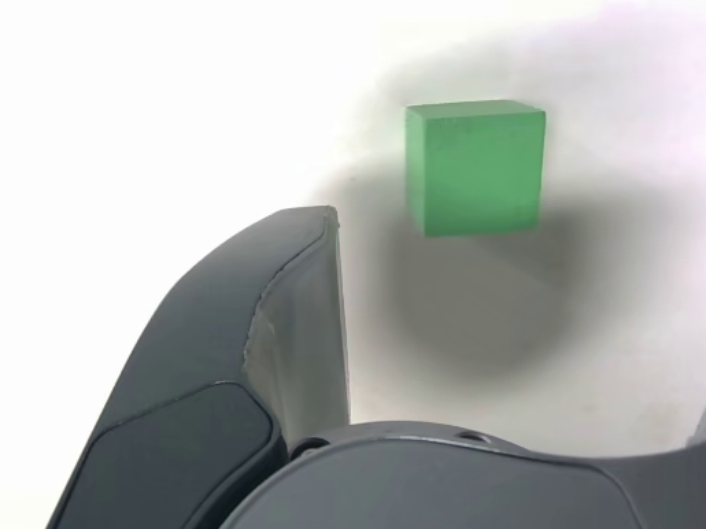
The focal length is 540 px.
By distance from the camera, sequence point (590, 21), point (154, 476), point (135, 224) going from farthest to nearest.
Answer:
1. point (135, 224)
2. point (590, 21)
3. point (154, 476)

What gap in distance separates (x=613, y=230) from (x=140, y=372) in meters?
0.210

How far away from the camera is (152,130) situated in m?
0.204

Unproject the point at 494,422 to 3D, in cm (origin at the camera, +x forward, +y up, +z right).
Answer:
(26.7, -7.8, 6.9)

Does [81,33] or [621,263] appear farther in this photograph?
[621,263]

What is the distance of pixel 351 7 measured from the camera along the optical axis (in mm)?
192

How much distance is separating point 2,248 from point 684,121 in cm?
28.4

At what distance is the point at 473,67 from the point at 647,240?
10.7cm

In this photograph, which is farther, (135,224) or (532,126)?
(135,224)

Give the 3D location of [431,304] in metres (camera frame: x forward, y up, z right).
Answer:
(0.240, -0.018, 0.035)

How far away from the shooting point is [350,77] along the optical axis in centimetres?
20.1

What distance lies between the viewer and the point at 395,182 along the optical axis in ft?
0.714

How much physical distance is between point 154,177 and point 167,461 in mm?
168

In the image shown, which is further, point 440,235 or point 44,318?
point 44,318

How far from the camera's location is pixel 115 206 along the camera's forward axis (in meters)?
0.215

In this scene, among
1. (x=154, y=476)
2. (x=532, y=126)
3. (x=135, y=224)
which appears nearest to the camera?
(x=154, y=476)

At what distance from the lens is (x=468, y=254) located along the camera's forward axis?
0.759ft

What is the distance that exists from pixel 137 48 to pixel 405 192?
0.116m

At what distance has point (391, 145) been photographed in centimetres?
21.2

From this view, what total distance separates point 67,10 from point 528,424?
10.55 inches

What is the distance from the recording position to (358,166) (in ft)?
0.703

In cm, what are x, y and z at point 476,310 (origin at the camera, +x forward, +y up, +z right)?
(24.2, -2.1, 5.5)

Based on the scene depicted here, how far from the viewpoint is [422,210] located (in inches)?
7.26
